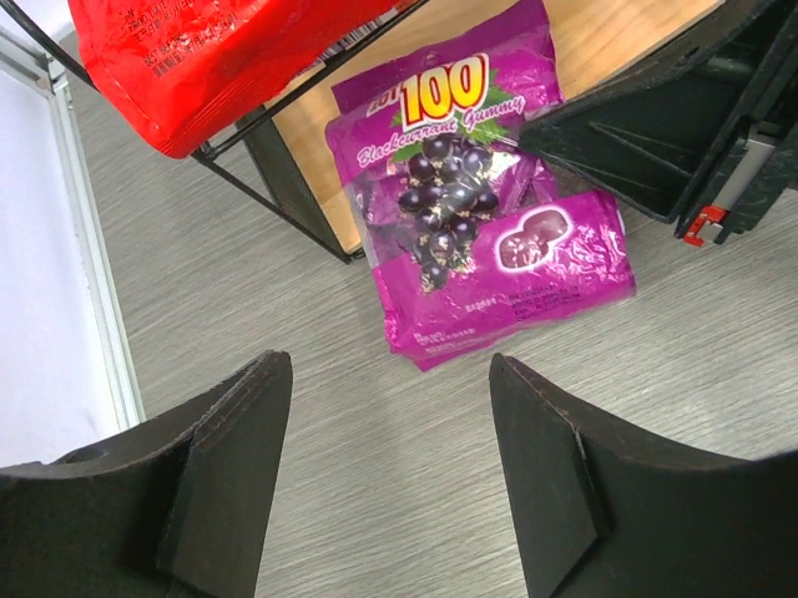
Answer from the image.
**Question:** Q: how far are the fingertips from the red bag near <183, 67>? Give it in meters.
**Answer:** The red bag near <183, 67> is 0.109 m away.

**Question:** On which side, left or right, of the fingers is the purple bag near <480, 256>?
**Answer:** Easy: right.

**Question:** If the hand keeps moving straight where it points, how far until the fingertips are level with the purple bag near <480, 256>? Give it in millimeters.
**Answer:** 91 mm from the fingertips.

